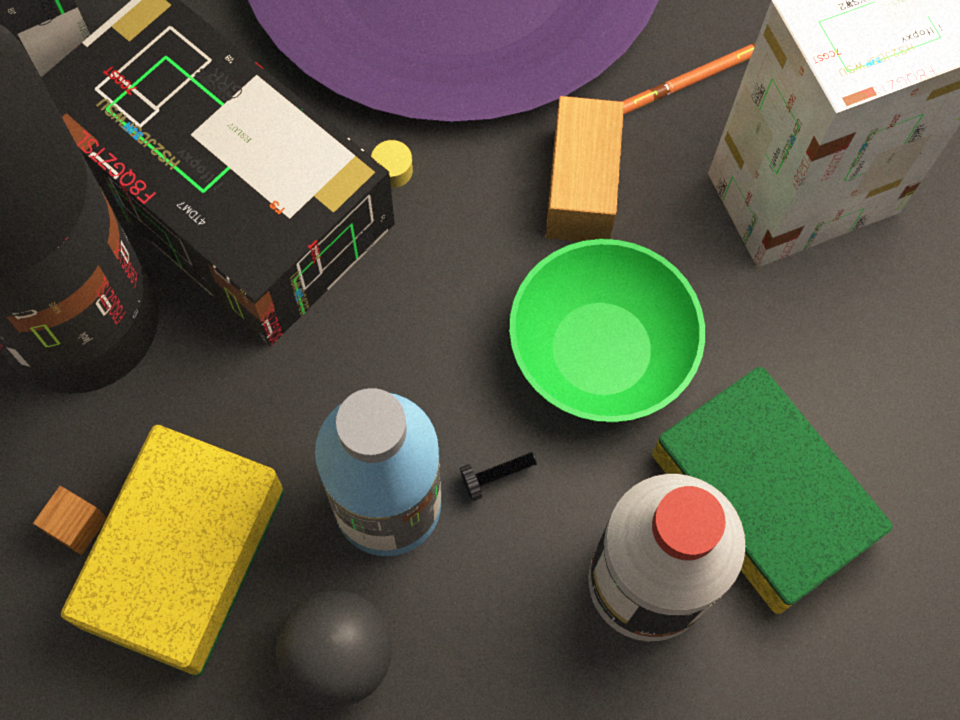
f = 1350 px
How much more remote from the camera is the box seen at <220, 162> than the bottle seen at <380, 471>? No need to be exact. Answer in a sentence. That's about 12 cm.
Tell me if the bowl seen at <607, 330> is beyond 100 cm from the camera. no
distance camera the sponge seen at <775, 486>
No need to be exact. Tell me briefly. 69 cm or so.
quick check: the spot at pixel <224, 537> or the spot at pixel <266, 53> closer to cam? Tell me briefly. Closer: the spot at pixel <224, 537>
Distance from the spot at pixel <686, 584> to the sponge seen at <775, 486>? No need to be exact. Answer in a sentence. It comes to 12 cm.
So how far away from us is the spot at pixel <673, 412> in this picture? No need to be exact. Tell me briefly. Looks like 74 cm.
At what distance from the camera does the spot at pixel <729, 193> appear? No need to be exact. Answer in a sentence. That's 77 cm.
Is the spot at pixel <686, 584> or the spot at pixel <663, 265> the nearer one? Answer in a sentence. The spot at pixel <686, 584> is closer to the camera.
